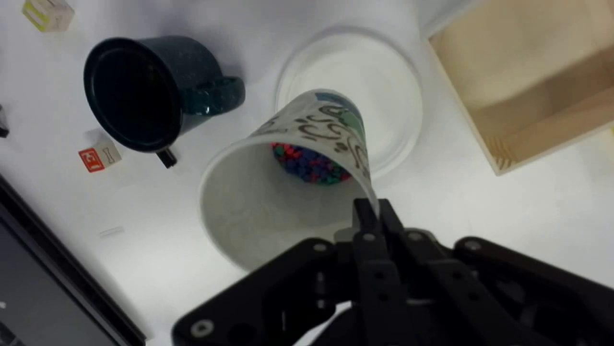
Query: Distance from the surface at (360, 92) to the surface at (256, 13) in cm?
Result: 12.8 cm.
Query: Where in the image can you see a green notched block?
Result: I can't spot any green notched block.
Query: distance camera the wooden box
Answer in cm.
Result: 30.1 cm.
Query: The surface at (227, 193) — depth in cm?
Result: 17.9 cm.
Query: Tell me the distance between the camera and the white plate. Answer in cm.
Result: 34.0 cm.
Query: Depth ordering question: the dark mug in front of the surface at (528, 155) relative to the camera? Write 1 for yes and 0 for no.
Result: 0
